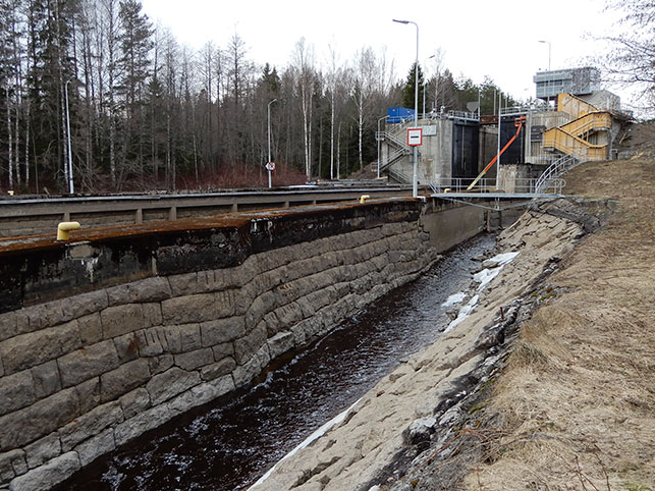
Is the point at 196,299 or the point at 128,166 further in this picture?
the point at 128,166

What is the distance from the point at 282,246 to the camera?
11643mm

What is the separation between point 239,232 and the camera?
9.60m

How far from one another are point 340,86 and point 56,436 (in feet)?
168

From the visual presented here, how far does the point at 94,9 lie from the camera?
31.0 m

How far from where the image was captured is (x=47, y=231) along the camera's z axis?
12.5m

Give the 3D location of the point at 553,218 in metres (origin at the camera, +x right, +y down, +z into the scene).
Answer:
(8.98, -1.08, 18.14)

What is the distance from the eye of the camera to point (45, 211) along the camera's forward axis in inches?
485

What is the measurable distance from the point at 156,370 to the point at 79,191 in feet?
86.4

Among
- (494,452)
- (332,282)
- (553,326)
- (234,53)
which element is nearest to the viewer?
(494,452)

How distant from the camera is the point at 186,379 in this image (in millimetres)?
8053

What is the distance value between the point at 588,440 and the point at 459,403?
1.39 metres

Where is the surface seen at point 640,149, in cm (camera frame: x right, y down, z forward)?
(1649, -508, 2392)

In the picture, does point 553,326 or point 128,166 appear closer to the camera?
point 553,326

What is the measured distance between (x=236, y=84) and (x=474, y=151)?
2353 cm

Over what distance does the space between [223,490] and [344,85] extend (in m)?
54.5

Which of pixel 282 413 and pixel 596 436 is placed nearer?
pixel 596 436

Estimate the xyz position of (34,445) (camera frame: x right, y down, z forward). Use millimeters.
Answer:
(-3745, 2553, 6039)

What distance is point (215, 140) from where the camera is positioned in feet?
140

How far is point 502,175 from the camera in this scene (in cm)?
2597

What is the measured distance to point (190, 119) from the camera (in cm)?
4217

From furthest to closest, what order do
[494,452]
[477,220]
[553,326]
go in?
[477,220]
[553,326]
[494,452]

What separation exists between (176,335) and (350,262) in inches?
295
